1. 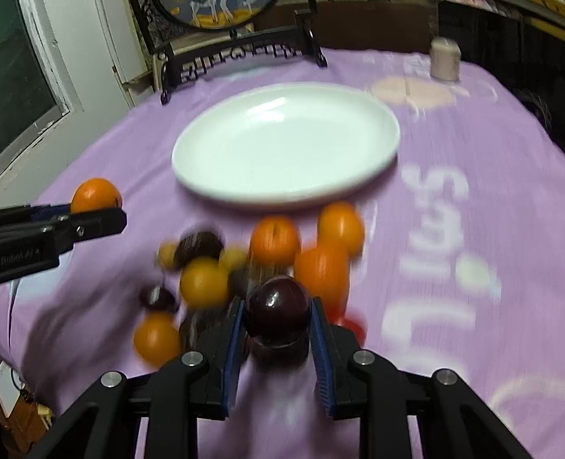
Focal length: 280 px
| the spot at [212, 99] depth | 492 millimetres. |
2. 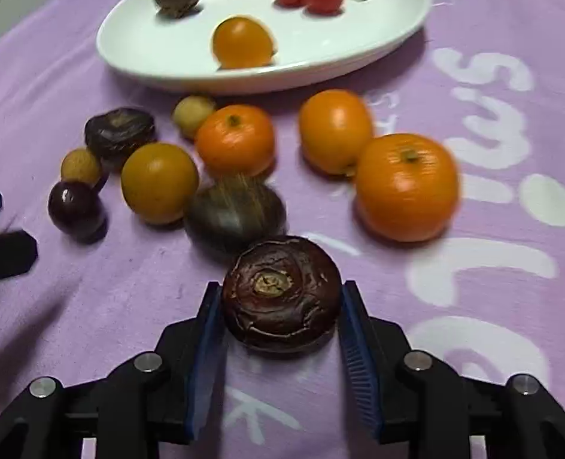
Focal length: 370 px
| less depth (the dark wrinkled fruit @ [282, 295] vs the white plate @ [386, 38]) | The dark wrinkled fruit. |
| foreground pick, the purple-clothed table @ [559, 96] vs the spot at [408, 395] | The spot at [408, 395]. |
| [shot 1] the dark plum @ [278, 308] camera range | 101 millimetres. |
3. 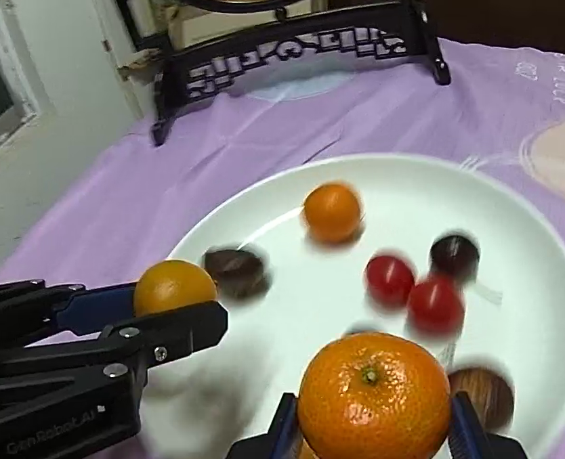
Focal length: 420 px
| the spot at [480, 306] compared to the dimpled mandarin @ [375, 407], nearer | The dimpled mandarin @ [375, 407]. |
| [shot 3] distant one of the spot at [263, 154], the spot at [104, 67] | The spot at [104, 67]. |
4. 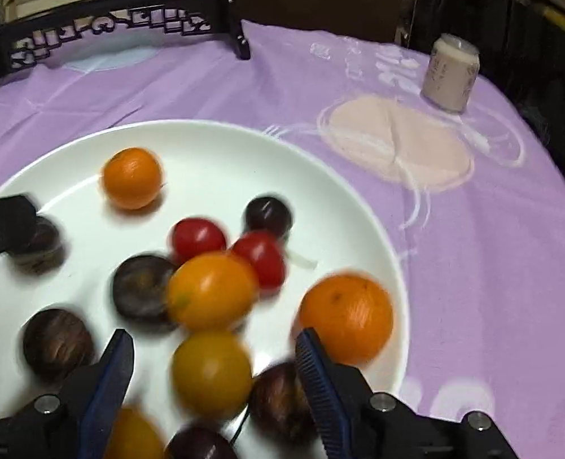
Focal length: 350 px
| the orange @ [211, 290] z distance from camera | 137 millimetres. |
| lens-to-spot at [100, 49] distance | 409 millimetres. |
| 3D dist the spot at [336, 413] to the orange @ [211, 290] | 76 millimetres. |
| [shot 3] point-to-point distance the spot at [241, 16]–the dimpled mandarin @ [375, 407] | 1389 millimetres. |
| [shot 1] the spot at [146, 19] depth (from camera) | 441 millimetres. |
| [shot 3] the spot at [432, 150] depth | 353 millimetres. |
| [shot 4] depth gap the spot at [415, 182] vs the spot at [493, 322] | 82 millimetres. |
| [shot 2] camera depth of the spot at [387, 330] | 95 millimetres. |
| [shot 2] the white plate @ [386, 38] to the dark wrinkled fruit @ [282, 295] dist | 148 millimetres. |
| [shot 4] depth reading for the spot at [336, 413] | 78 millimetres. |
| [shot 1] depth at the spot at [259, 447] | 119 millimetres. |
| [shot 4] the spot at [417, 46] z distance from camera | 931 millimetres. |
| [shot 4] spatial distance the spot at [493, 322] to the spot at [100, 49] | 557 millimetres. |
